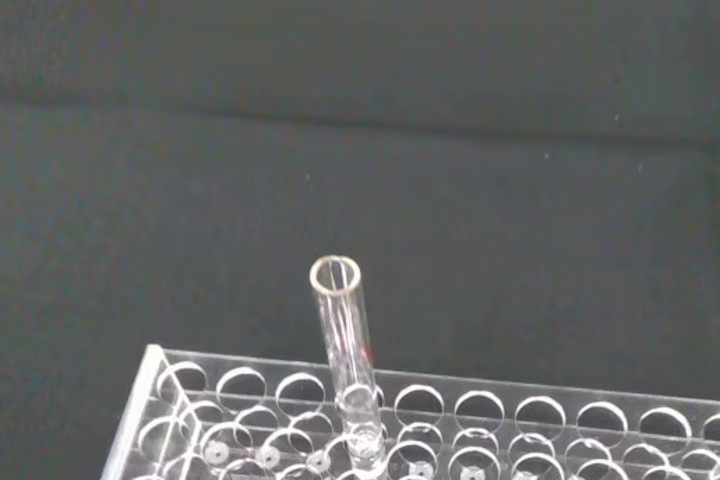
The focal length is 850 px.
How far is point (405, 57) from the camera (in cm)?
56.0
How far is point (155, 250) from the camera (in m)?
0.472
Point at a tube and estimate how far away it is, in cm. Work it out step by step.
Position in the image: (336, 281)
Edge pixels: (330, 370), (371, 361)
Span in pixels = √((371 - 330)² + (370 - 361)²) = 42 px
Physical span ≈ 1.5 cm
Depth = focal length × physical span / span in pixels = 850 × 1.5 / 42 = 30.4 cm
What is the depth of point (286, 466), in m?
0.382
